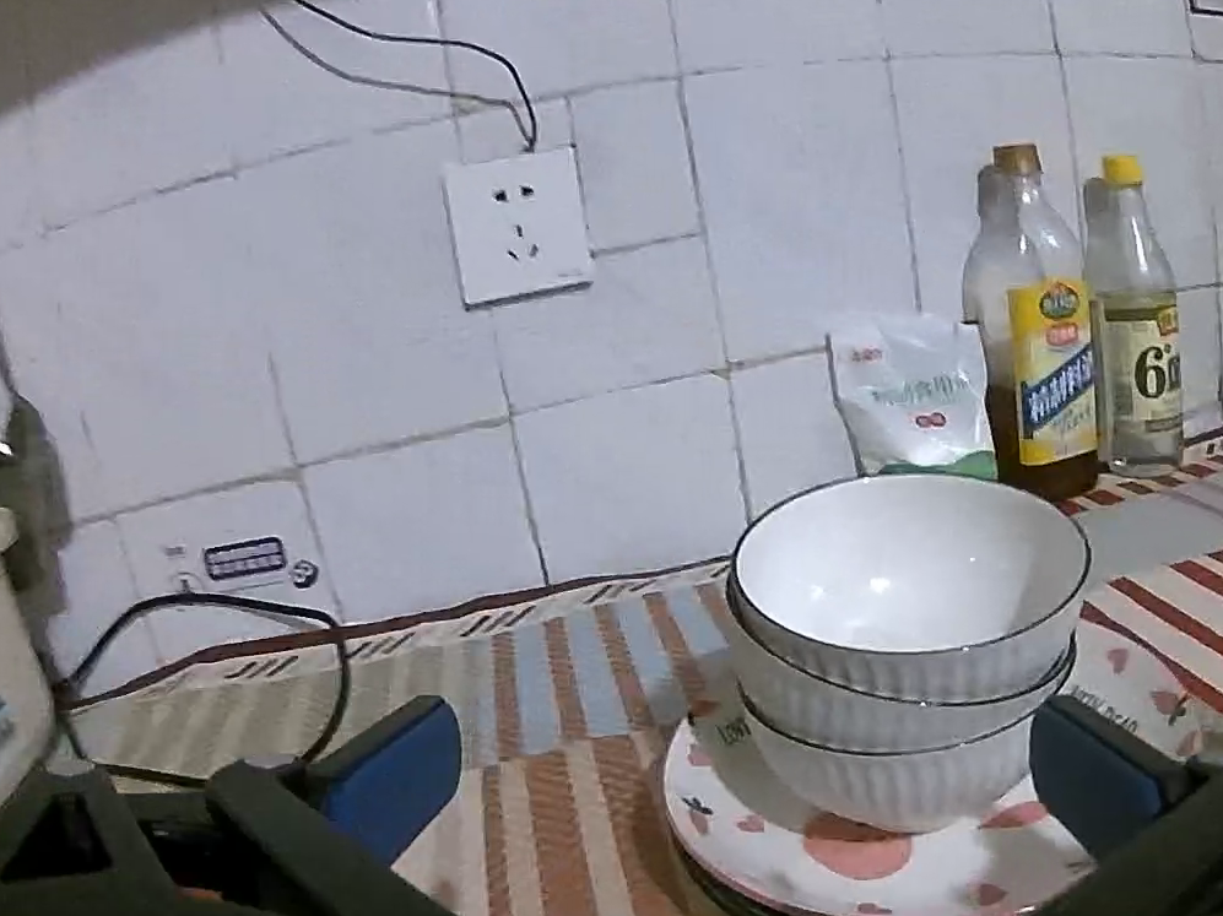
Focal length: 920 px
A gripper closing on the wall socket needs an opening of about 3.4 in.
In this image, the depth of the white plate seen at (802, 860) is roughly 12.1 in.
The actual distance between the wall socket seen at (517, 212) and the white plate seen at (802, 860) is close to 17.3 in.
